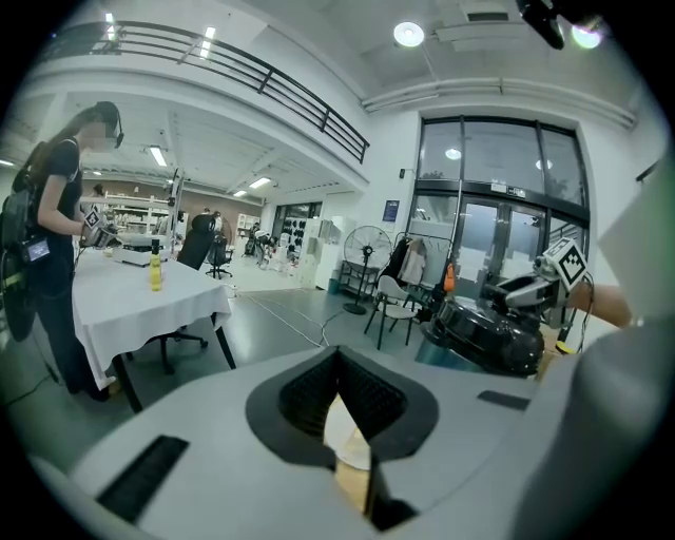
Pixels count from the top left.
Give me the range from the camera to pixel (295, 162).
Roughly 298 centimetres.
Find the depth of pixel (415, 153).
That's 263 centimetres.
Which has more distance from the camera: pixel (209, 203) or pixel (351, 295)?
Pixel (209, 203) sits farther back.
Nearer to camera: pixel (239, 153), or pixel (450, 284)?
Pixel (450, 284).
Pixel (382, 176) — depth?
About 309 centimetres from the camera.
